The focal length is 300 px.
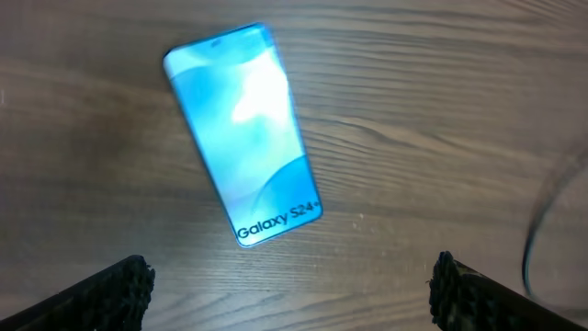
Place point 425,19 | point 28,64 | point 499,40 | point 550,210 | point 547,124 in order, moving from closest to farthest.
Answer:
point 28,64 → point 425,19 → point 499,40 → point 547,124 → point 550,210

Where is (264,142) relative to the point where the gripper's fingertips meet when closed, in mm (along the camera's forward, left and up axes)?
(131, 22, 52)

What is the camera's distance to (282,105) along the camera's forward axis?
0.733 feet

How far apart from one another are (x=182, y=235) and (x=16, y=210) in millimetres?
110

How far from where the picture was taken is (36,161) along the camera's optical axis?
0.200m

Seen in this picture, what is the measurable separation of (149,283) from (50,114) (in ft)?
0.550

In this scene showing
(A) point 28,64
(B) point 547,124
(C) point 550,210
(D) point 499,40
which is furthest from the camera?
(C) point 550,210

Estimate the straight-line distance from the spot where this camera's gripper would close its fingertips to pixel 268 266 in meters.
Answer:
0.176

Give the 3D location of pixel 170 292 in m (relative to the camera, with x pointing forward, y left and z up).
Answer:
(0.244, 0.102, -0.104)

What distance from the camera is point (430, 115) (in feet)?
0.878

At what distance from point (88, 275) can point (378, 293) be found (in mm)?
256

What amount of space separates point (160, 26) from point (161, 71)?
29 millimetres

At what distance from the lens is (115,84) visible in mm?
201

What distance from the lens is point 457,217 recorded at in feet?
0.991

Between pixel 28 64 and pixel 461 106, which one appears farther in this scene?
pixel 461 106

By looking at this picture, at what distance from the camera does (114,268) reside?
7.9cm

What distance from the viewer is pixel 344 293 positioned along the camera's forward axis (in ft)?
0.946

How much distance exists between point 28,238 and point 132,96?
4.95 inches

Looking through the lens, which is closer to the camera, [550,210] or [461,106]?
[461,106]

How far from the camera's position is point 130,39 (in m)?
0.197

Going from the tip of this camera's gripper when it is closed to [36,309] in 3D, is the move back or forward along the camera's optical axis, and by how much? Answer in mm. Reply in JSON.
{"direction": "back", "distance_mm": 34}

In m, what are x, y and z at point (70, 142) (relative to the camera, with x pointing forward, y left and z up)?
(0.202, 0.153, 0.016)

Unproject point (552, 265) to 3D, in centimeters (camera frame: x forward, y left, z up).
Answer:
(35.7, -31.2, -12.0)

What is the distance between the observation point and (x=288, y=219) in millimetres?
245

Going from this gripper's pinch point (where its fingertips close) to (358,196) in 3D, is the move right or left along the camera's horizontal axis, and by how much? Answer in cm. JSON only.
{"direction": "right", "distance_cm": 5.8}

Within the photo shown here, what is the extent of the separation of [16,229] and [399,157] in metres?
0.299

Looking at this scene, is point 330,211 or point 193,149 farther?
point 330,211
